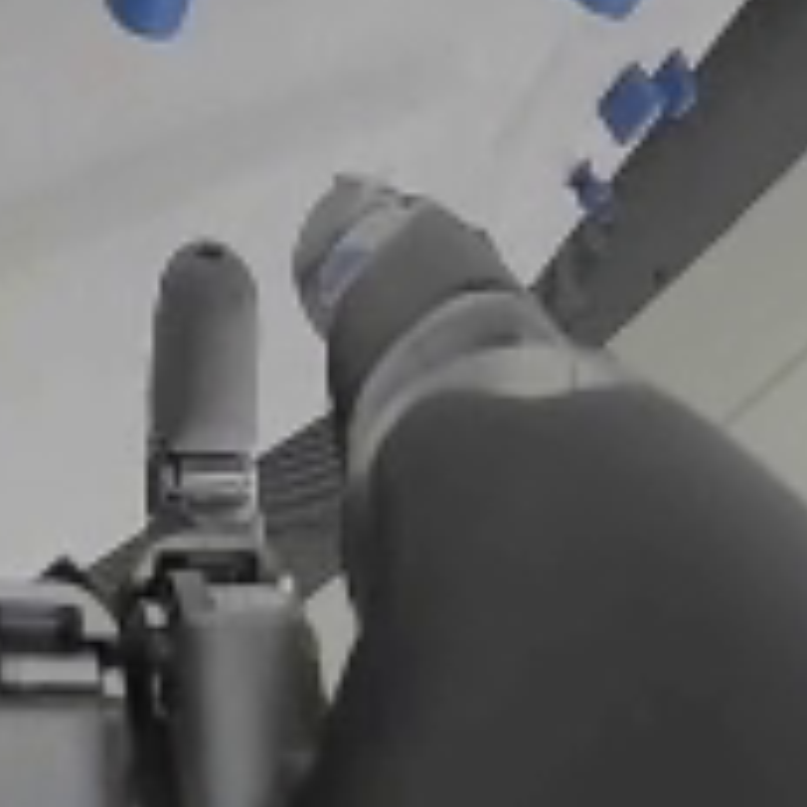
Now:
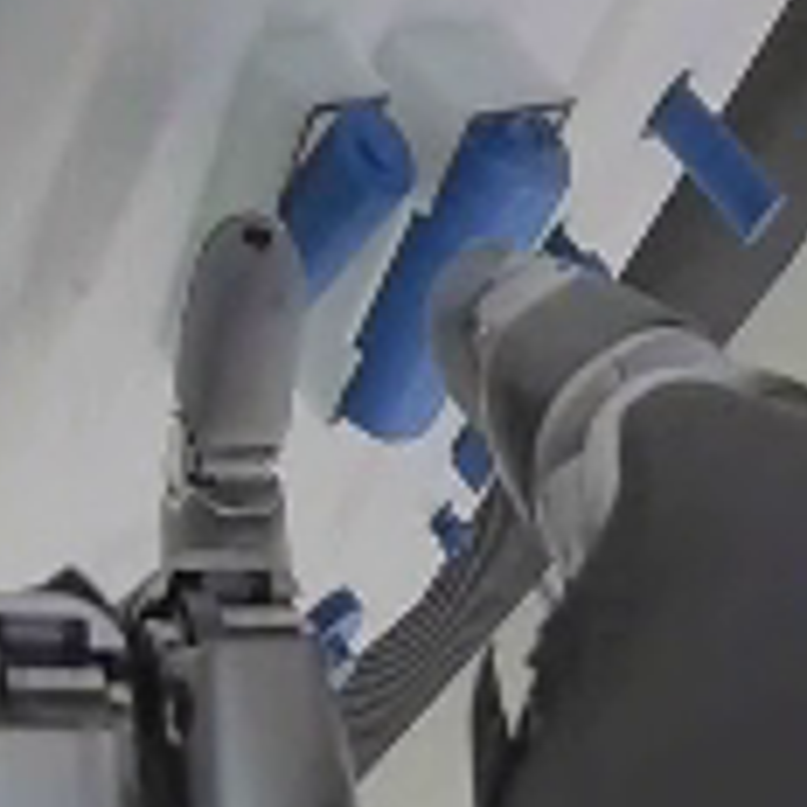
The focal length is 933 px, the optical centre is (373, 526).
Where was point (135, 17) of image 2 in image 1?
out of view
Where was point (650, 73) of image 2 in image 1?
out of view
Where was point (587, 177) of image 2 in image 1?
out of view
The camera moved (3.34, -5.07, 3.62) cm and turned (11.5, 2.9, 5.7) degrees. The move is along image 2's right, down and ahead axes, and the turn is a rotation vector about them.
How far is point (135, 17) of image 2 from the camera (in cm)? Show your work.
In image 1: out of view, so can't triangulate
Depth ≈ 10.7 cm
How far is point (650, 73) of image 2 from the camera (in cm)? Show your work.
In image 1: out of view, so can't triangulate
Depth ≈ 24.2 cm
